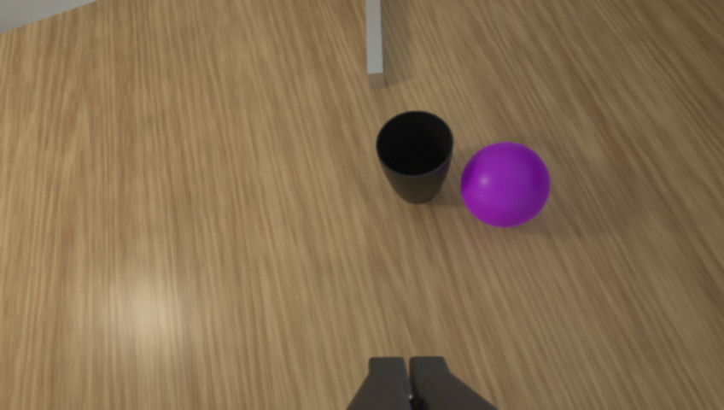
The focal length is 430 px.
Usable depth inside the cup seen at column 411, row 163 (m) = 0.062
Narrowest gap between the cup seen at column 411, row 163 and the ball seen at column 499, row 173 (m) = 0.011
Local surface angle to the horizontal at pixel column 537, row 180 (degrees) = 40
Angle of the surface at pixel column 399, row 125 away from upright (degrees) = 3
